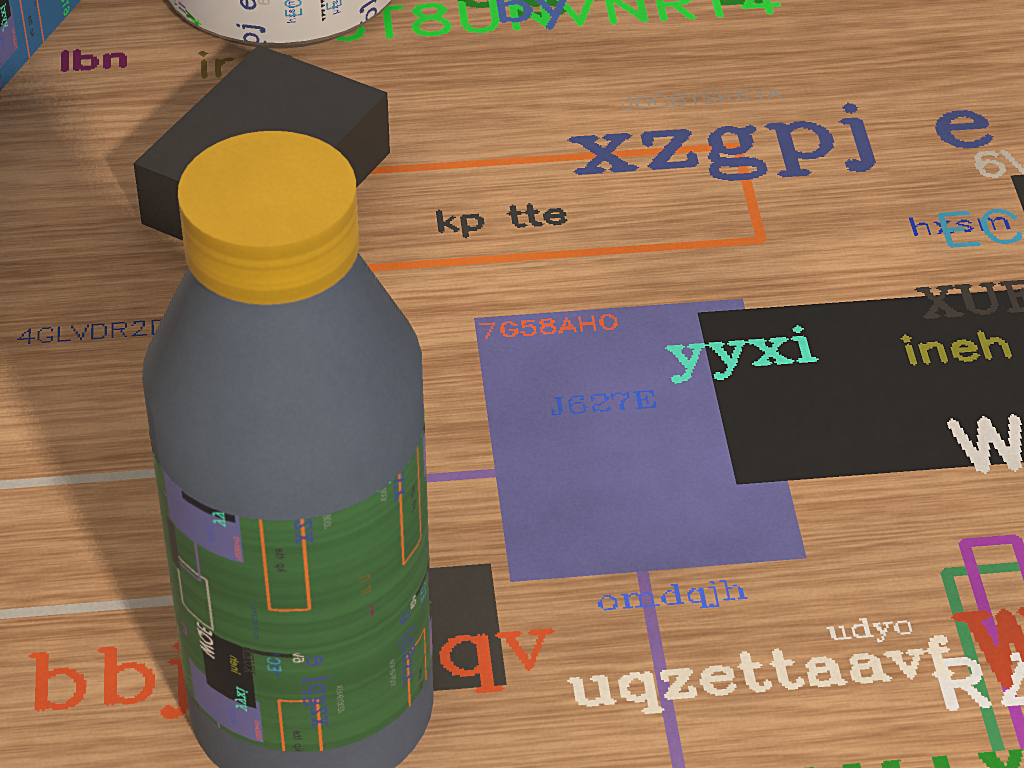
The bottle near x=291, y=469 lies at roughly 450 millimetres from the camera.
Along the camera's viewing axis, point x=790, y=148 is 660 millimetres out.
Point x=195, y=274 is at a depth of 440 millimetres.
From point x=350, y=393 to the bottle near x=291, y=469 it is 17 millimetres.
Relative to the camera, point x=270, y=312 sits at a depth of 439 millimetres.
